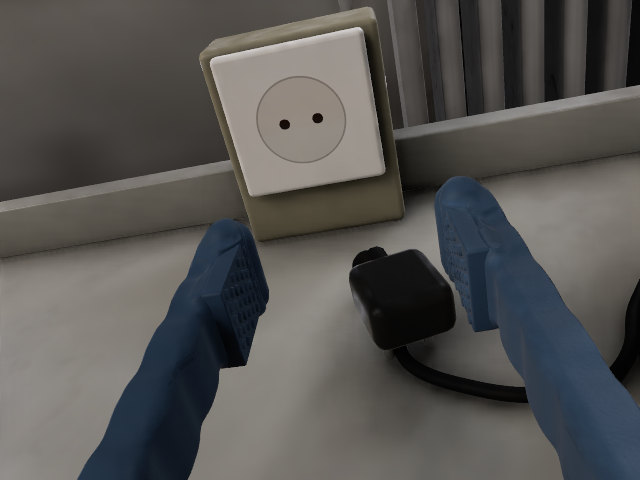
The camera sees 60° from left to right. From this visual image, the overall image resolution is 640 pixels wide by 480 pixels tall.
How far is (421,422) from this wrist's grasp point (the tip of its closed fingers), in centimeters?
8.5

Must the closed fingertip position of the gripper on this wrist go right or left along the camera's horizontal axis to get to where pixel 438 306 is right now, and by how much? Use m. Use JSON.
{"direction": "right", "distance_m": 0.038}

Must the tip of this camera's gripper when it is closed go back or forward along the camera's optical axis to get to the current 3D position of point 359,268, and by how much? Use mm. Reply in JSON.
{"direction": "forward", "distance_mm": 62}

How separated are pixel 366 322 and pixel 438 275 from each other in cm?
3.5

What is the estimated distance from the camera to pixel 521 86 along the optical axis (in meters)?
0.74

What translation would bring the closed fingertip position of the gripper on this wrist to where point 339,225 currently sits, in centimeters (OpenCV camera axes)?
(0.4, -1.1, 17.6)

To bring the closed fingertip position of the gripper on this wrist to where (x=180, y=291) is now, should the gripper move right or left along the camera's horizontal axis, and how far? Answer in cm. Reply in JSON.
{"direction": "left", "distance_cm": 4.7}

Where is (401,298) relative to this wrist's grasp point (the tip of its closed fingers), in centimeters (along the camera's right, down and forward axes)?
(2.3, 2.1, 3.8)

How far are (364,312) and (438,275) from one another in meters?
0.03

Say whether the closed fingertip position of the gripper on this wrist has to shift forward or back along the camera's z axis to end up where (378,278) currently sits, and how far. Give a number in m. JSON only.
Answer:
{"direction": "forward", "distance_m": 0.052}

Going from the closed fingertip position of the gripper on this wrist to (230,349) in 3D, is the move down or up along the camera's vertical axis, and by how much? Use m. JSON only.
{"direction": "down", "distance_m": 0.028}

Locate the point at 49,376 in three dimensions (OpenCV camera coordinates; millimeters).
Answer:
(-142, 72, 289)

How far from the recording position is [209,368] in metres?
0.14

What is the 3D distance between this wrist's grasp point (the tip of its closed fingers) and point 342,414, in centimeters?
8.6

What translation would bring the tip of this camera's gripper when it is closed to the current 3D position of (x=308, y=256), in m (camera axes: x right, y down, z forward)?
(-0.016, 0.008, 0.161)

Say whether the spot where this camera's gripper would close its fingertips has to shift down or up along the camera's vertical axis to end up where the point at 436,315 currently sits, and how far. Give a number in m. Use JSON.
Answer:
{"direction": "down", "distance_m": 0.028}

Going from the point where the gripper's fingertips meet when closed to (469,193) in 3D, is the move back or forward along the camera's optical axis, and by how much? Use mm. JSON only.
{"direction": "back", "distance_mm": 20}

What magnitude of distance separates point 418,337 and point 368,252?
5.4 cm

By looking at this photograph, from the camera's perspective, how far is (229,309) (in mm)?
146

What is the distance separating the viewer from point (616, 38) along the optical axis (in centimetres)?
69.2
